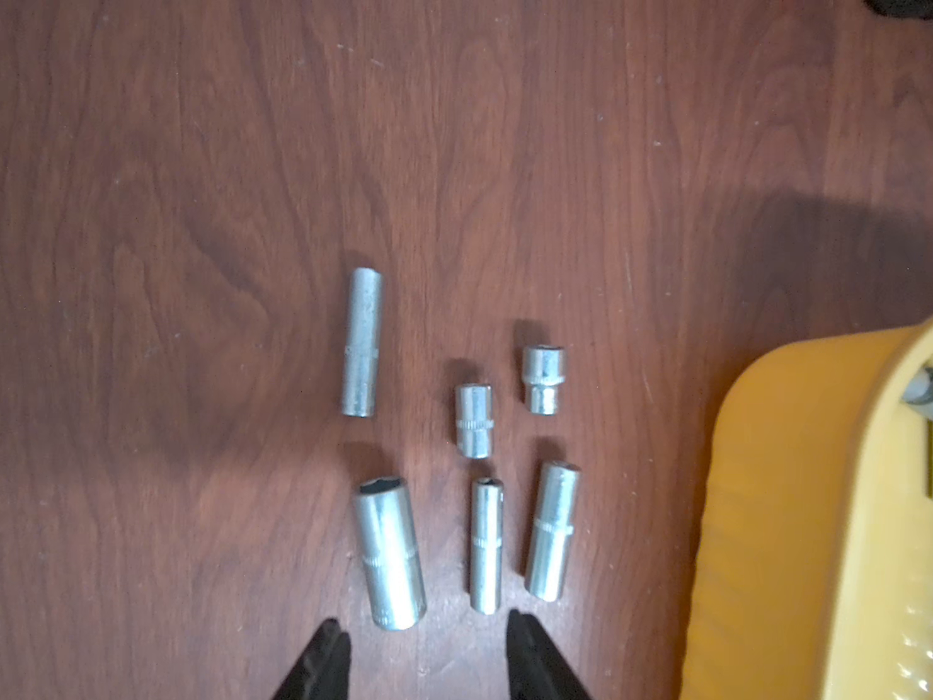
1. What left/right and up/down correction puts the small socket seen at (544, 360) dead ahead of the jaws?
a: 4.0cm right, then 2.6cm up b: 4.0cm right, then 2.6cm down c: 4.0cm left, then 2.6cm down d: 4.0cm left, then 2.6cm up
a
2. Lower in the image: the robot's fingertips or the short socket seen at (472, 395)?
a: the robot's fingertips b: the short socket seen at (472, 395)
a
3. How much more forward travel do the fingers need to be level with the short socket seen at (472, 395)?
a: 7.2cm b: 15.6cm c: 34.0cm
a
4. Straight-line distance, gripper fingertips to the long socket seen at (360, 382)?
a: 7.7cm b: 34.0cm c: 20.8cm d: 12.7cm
a
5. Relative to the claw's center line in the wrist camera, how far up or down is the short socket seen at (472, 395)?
1.6cm up
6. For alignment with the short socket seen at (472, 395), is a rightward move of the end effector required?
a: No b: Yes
b
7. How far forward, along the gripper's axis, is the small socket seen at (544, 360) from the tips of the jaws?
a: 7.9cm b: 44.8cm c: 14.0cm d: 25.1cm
a
